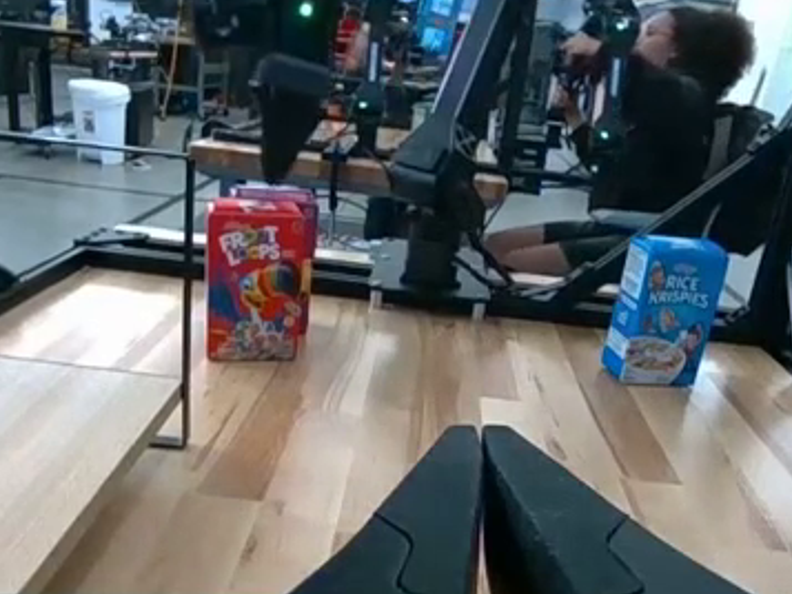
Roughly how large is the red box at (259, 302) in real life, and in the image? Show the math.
True span ~ 12.8 cm
Opposite edges: (259, 202), (259, 360)
Span in pixels = 360 - 202 = 158 px
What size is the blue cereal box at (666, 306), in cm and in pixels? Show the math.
True span ~ 12.9 cm
Opposite edges: (647, 385), (682, 241)
Span in pixels = sqrt((682 - 647)**2 + (385 - 241)**2) = 148 px
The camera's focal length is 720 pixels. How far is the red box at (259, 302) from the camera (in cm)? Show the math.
Distance = focal length * true span / span in pixels = 720 * 12.8 / 158 = 58.3 cm
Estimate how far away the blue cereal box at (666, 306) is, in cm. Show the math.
Distance = focal length * true span / span in pixels = 720 * 12.9 / 148 = 62.8 cm
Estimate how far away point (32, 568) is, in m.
0.278
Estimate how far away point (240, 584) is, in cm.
34.5
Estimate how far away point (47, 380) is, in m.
0.417
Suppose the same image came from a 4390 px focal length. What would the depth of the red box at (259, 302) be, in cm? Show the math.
Distance = focal length * true span / span in pixels = 4390 * 12.8 / 158 = 355.6 cm
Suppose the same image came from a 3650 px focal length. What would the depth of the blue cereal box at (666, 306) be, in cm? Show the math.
Distance = focal length * true span / span in pixels = 3650 * 12.9 / 148 = 318.1 cm
